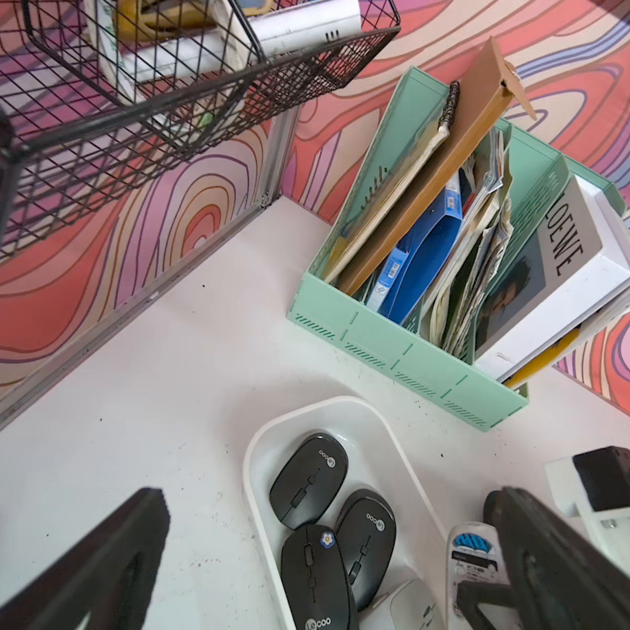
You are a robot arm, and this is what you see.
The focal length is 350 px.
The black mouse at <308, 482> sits 10.9 inches from the gripper's fingertips.
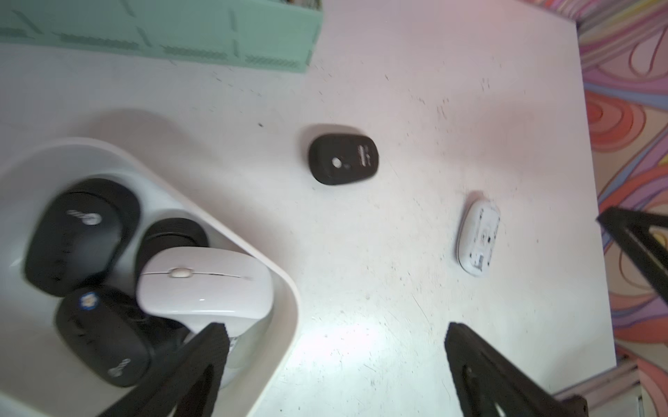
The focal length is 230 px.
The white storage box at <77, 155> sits 10.2 inches from the gripper's fingertips.
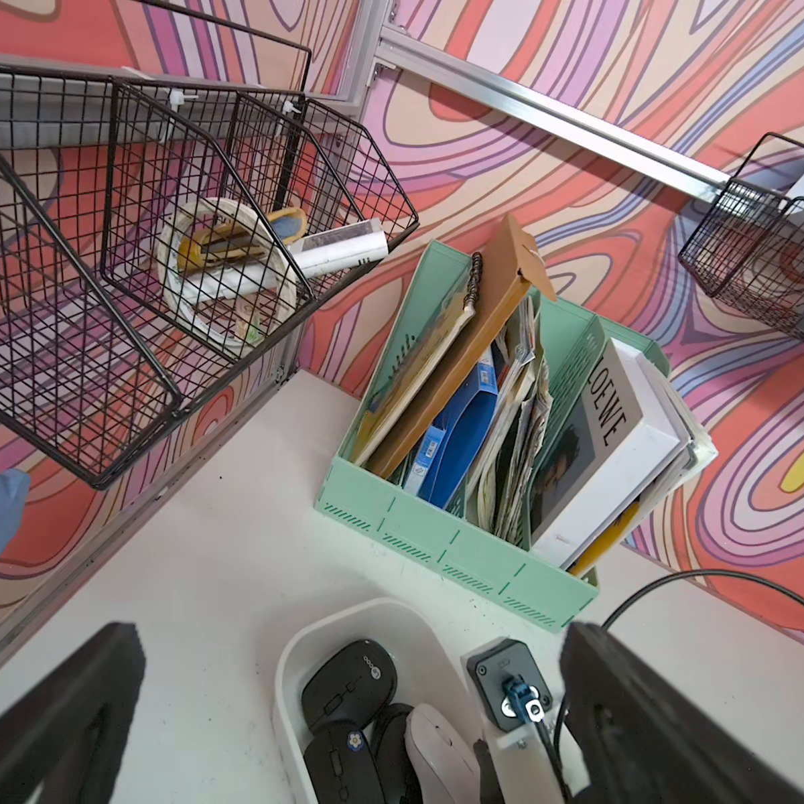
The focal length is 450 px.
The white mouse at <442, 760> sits 13.1 inches from the gripper's fingertips.
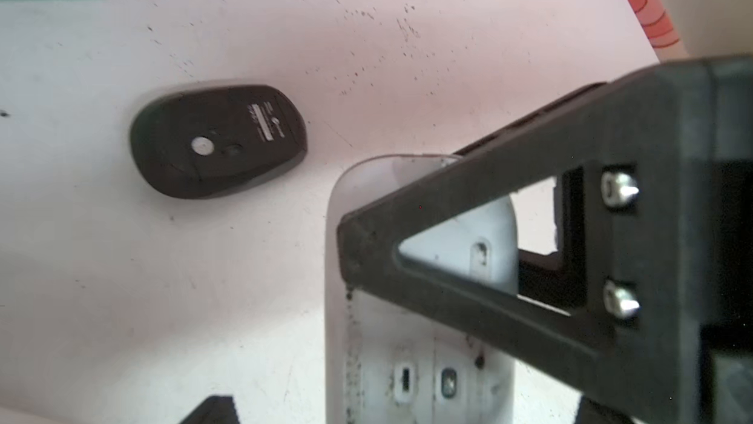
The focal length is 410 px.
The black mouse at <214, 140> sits 7.2 inches from the gripper's fingertips.
